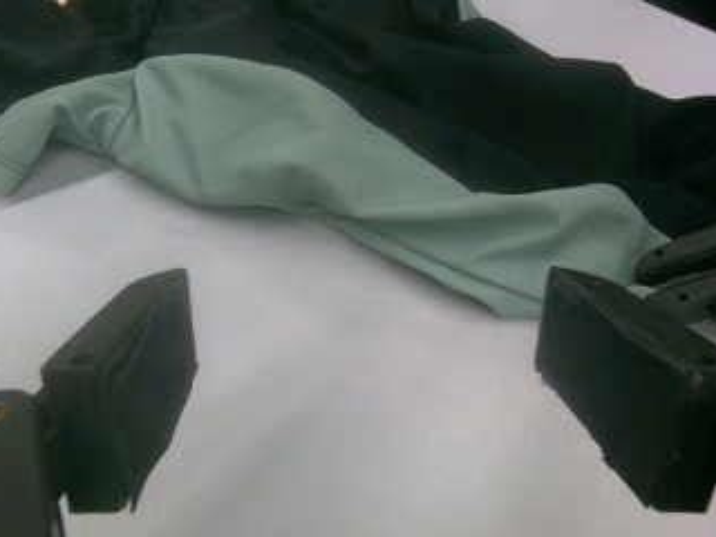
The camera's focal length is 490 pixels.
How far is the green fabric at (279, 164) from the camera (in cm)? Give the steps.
Actual size ≈ 25.7 cm
Opposite edges: (19, 101), (643, 252)
Size in the image = √((643 - 19)² + (252 - 101)²) = 642 px
Distance = focal length · actual size / size in the image = 490 · 25.7 / 642 = 19.6 cm
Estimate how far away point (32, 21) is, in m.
0.23
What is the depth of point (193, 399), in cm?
15.9
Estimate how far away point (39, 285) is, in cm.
17.8
